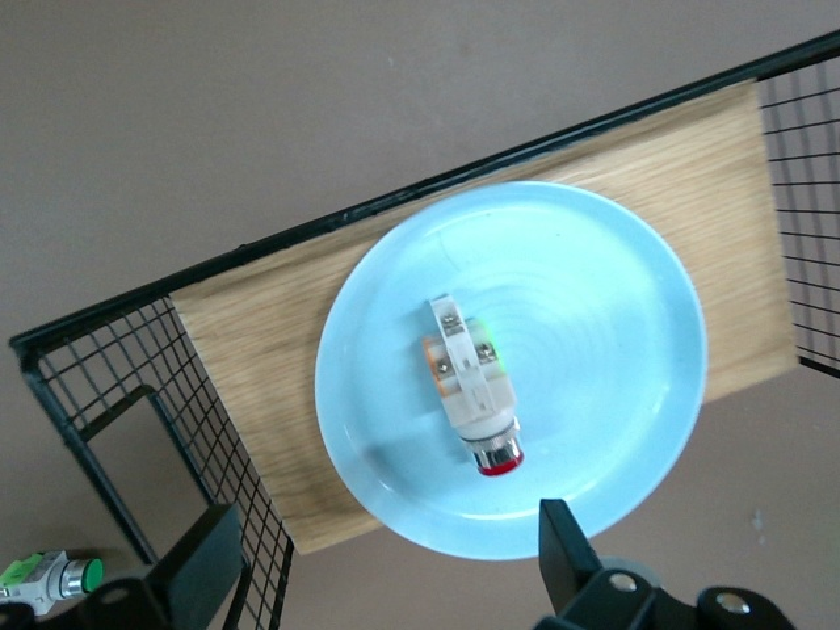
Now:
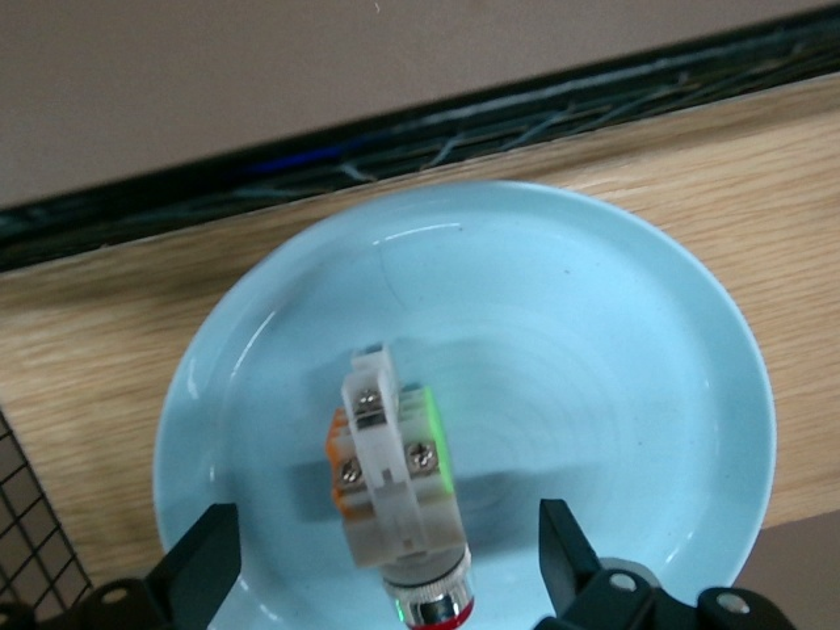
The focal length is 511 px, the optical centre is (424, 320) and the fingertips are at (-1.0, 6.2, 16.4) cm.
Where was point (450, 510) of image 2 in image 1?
[506, 383]
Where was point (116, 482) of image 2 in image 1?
[276, 408]
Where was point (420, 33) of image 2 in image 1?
[425, 77]
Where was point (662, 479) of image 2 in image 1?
[637, 368]
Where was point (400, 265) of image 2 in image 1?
[453, 242]
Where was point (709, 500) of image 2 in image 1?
[670, 380]
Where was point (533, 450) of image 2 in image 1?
[550, 355]
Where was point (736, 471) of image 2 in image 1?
[684, 356]
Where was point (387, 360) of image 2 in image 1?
[452, 302]
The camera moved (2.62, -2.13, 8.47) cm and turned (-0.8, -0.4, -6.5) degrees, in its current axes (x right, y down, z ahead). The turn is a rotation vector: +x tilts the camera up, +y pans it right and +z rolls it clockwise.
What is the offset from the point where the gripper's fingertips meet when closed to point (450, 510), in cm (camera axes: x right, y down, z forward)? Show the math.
Same point in image 1: (506, 383)
Lens distortion: small
Corrected for the turn = (506, 383) rotated by (0.8, 0.4, 6.5) degrees = (502, 385)
Parallax in y = 385 - 510 = -125 px
Pixels from centre = 385 - 320 = 65 px
Depth = (focal length * move down - pixels from centre * move ahead) / parallax = (511 * (-2.13) - 65 * 8.47) / (-125) = (-1088.43 - 550.55) / (-125) = -1638.98 / (-125) = 13.1 cm
Right of the camera = (x - centre x) * depth / focal length = (450 - 424) * 13.1 / 511 = 0.7 cm
Down from the camera = (y - centre y) * depth / focal length = (510 - 320) * 13.1 / 511 = 4.9 cm
Offset = (right, down, depth) - fingertips = (0.7, 4.9, 13.1) - (-1.0, 6.2, 16.4) = (1.7, -1.3, -3.3) cm
Would the fingertips close on that exact spot? maybe
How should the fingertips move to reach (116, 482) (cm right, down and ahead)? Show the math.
Same point in image 1: (276, 408)
Lens distortion: small
Corrected for the turn = (276, 408) rotated by (0.8, 0.4, 6.5) degrees = (272, 383)
Parallax in x = 272 - 116 = 156 px
Pixels from centre = 272 - 424 = -152 px
Depth = (focal length * move right - pixels from centre * move ahead) / parallax = (511 * 2.62 - (-152) * 8.47) / 156 = (1338.82 - (-1287.44)) / 156 = 2626.26 / 156 = 16.8 cm
Right of the camera = (x - centre x) * depth / focal length = (116 - 424) * 16.8 / 511 = -10.1 cm
Down from the camera = (y - centre y) * depth / focal length = (482 - 320) * 16.8 / 511 = 5.3 cm
Offset = (right, down, depth) - fingertips = (-10.1, 5.3, 16.8) - (-1.0, 6.2, 16.4) = (-9.1, -0.9, 0.4) cm
Would the fingertips close on that exact spot? no
